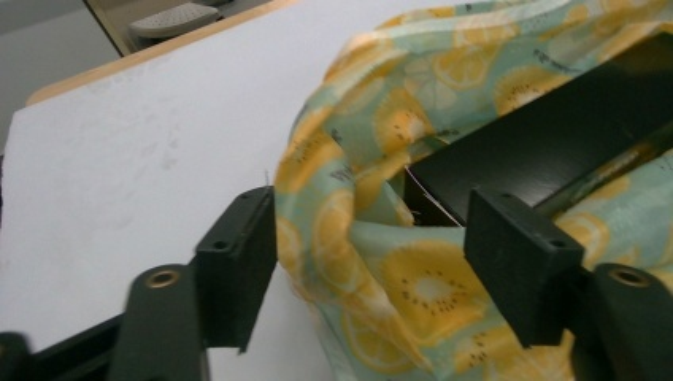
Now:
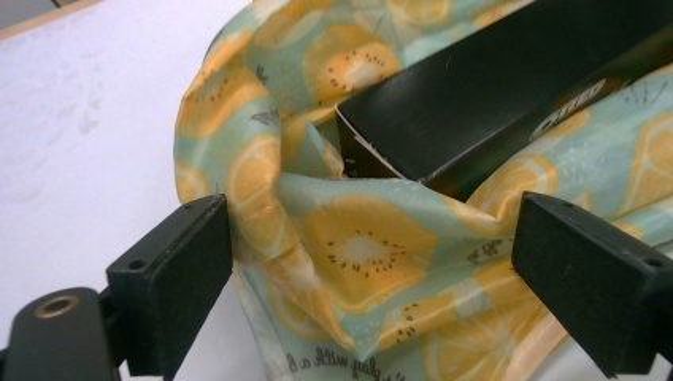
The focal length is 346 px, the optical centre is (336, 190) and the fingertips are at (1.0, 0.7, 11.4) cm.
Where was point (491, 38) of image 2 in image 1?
[536, 113]
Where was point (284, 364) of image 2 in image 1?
out of view
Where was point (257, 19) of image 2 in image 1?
[336, 96]
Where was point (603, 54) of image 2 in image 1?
[637, 132]
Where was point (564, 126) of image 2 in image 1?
[607, 189]
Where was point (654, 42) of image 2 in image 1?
out of view
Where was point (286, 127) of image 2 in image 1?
[359, 181]
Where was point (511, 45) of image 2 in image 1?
[555, 120]
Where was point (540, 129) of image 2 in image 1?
[583, 193]
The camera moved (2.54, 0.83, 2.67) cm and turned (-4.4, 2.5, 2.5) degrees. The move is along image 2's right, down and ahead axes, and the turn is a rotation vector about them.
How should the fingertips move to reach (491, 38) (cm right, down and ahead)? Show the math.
In image 1: (536, 113)
Lens distortion: small
With the camera's turn undone = (536, 113) rotated by (4.4, -2.5, -2.5) degrees = (516, 78)
Disparity in y = 78 - 38 = 40 px
Pixels from centre = 78 - 190 = -112 px
Depth = (focal length × move down - pixels from centre × move ahead) / disparity = (346 × 0.83 - (-112) × 2.67) / 40 = (287.18 - (-299.04)) / 40 = 586.22 / 40 = 14.7 cm
Right of the camera = (x - centre x) × depth / focal length = (491 - 336) × 14.7 / 346 = 6.6 cm
Down from the camera = (y - centre y) × depth / focal length = (38 - 190) × 14.7 / 346 = -6.5 cm
From the fingertips = (right, down, depth) - fingertips = (6.6, -6.5, 14.7) - (1.0, 0.7, 11.4) = (5.6, -7.2, 3.3) cm
Between the fingers? no
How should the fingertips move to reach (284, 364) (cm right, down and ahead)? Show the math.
In image 1: out of view, so can't triangulate
Depth by eye ≈ 10.1 cm
Right of the camera = (x - centre x) × depth / focal length = (284 - 336) × 10.1 / 346 = -1.5 cm
Down from the camera = (y - centre y) × depth / focal length = (364 - 190) × 10.1 / 346 = 5.1 cm
From the fingertips = (right, down, depth) - fingertips = (-1.5, 5.1, 10.1) - (1.0, 0.7, 11.4) = (-2.5, 4.4, -1.3) cm
Between the fingers? no
